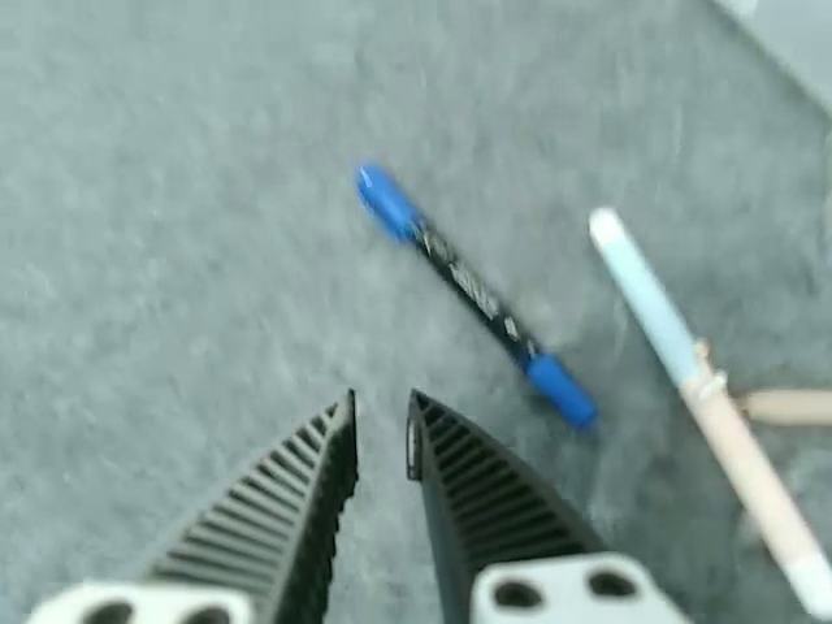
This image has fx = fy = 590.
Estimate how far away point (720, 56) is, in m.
0.236
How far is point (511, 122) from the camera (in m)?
0.242
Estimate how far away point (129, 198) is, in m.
0.267
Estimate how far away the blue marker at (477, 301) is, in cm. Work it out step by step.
True size ≈ 13.0 cm
Endpoints: (358, 169), (590, 426)
Apparent size = √((590 − 358)² + (426 − 169)²) = 346 px
Distance from the camera = focal length × true size ÷ apparent size = 590 × 13.0 ÷ 346 = 22.2 cm
